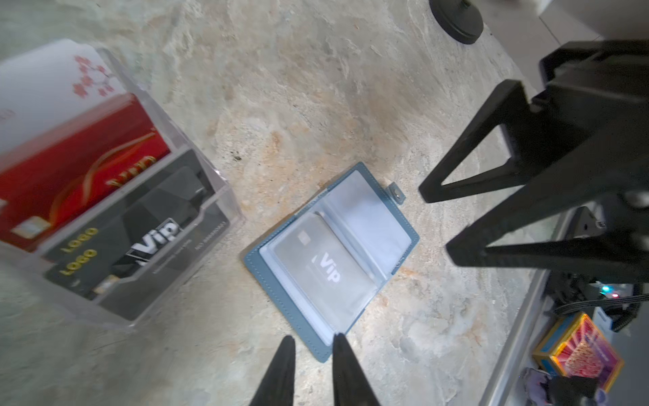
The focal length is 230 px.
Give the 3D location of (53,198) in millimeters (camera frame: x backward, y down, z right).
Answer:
(-118, -9, -135)

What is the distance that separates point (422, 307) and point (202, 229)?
22.0 cm

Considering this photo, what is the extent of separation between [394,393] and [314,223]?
157 mm

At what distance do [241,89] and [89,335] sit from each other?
222 mm

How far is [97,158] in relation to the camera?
0.125 m

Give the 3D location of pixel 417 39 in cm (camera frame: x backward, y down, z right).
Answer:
(-36.5, -26.6, 17.0)

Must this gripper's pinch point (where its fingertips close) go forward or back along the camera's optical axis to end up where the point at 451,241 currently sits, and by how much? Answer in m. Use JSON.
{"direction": "forward", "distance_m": 0.024}

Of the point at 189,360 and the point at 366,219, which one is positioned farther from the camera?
the point at 366,219

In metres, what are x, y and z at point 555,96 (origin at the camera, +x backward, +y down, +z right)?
(-0.111, -0.055, 0.119)

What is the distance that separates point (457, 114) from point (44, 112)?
1.439 feet

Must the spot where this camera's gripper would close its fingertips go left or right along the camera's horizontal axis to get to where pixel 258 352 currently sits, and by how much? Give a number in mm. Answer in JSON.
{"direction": "left", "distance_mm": 40}

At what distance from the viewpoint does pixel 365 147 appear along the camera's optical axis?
0.266 metres

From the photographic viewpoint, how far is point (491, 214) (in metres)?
0.104

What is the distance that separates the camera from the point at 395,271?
0.733ft

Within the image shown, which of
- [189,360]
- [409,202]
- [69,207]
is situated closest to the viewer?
[69,207]

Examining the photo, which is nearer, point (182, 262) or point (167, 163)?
point (167, 163)

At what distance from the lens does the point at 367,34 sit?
325mm

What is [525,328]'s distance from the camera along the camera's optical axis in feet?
0.894

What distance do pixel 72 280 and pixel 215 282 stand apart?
79 mm

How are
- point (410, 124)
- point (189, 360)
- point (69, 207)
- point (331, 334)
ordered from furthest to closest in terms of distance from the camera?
point (410, 124) → point (331, 334) → point (189, 360) → point (69, 207)

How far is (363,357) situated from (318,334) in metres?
0.051

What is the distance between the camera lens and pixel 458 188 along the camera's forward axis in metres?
0.161

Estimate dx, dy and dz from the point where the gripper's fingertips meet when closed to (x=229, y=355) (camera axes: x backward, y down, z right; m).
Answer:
(-0.073, 0.045, -0.060)

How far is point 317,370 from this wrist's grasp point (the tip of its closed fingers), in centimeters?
11.1

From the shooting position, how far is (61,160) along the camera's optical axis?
113 mm

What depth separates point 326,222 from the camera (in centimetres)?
20.8

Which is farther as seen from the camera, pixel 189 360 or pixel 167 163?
pixel 189 360
